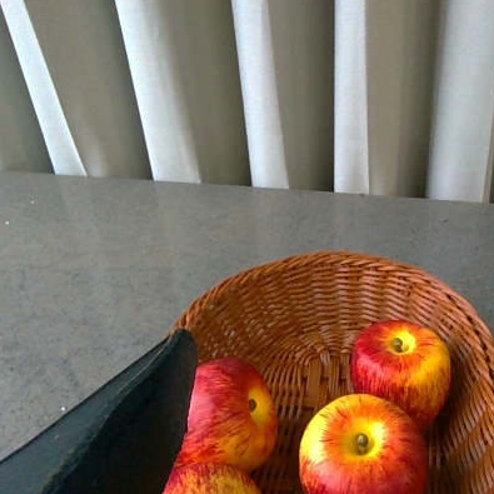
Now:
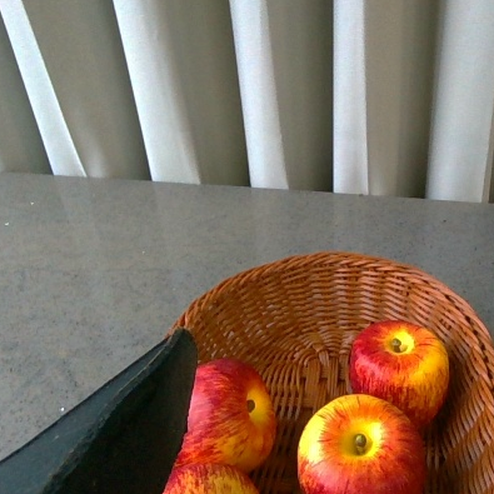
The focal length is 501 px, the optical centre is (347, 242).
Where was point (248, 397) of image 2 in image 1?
[249, 396]
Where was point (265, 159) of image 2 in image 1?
[266, 158]
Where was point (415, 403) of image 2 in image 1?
[417, 403]
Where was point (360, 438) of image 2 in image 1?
[362, 438]
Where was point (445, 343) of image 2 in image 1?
[447, 343]
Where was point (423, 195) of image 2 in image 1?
[424, 195]
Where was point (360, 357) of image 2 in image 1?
[362, 356]
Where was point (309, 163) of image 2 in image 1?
[310, 162]
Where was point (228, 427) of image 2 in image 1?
[229, 426]
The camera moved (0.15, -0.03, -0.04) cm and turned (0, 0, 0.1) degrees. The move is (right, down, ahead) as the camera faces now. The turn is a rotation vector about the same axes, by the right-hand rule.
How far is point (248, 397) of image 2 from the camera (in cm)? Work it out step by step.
In image 1: (249, 396)
Lens distortion: small
With the camera's turn undone = (249, 396) rotated by (0, 0, -0.1) degrees = (249, 396)
Disparity in x = 249 - 248 = 1 px, too small to triangulate
Depth by eye ≈ 29.8 cm
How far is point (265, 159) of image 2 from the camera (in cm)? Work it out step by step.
In image 1: (266, 158)
Lens distortion: small
With the camera's turn undone = (266, 158) rotated by (0, 0, -0.1) degrees = (266, 158)
Disparity in x = 266 - 265 = 1 px, too small to triangulate
Depth by eye ≈ 67.7 cm
